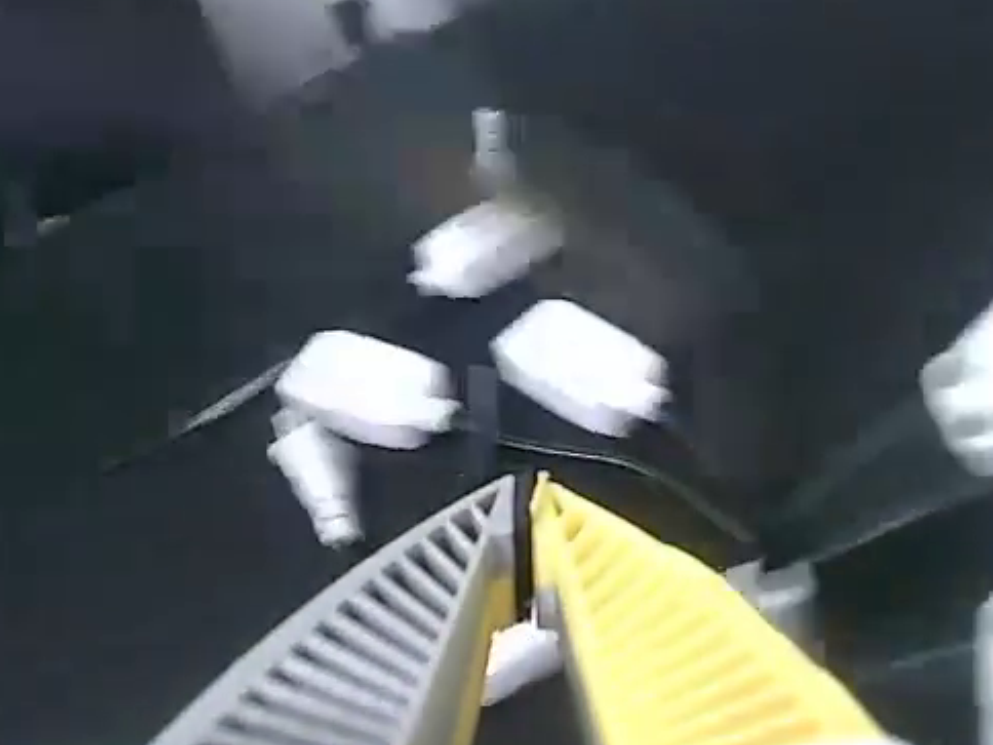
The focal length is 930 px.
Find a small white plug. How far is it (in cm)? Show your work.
Position in the image: (310, 456)
Opposite edges: (294, 490), (352, 455)
Apparent size = sqrt((352 - 294)**2 + (490 - 455)**2) = 68 px
Physical size ~ 2.2 cm
Depth = focal length * physical size / apparent size = 930 * 2.2 / 68 = 30.1 cm
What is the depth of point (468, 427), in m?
0.318
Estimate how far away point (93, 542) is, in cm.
31.4
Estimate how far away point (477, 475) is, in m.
0.304
